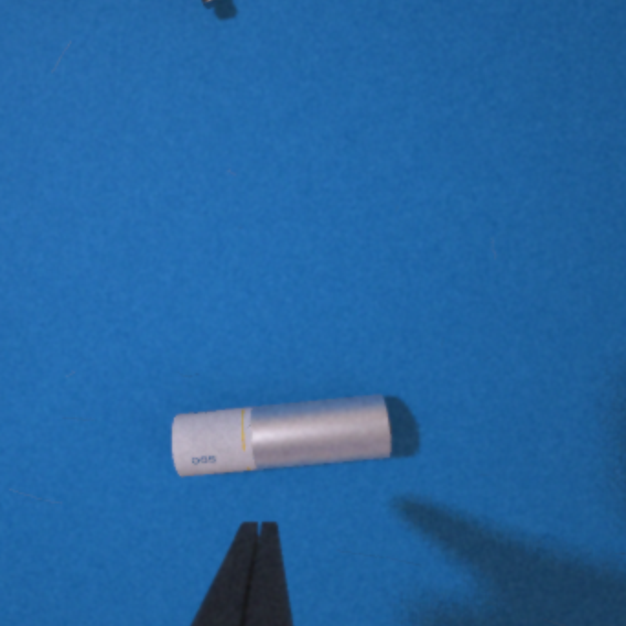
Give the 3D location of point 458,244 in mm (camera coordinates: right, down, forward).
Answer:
(47, -22, 179)

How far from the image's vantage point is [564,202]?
0.18m

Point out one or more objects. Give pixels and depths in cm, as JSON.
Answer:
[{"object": "battery", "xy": [282, 436], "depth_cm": 16.5}]

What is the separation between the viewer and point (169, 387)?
18.3cm

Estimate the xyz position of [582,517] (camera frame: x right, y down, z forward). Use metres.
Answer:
(0.097, 0.074, 0.194)

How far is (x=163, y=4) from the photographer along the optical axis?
16.6 centimetres

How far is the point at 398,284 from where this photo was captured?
18.0 centimetres

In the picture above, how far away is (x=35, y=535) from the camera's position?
189 mm

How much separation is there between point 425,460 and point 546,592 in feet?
0.23

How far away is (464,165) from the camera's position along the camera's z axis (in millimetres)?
176

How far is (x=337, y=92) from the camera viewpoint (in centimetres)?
17.2

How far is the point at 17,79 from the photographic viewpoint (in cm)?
16.8
